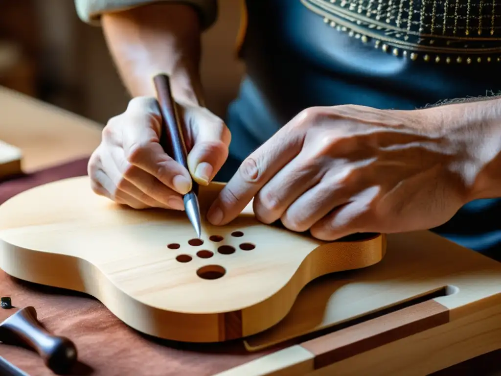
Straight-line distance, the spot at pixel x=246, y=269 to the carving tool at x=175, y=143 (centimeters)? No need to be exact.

14 centimeters

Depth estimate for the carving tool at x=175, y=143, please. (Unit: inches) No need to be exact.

30 inches

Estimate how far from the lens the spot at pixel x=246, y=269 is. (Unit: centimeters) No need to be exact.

69 centimeters

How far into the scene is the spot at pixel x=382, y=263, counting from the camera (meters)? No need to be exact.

0.75 meters

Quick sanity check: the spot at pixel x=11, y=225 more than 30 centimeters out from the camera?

Yes

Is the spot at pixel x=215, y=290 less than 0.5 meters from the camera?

No

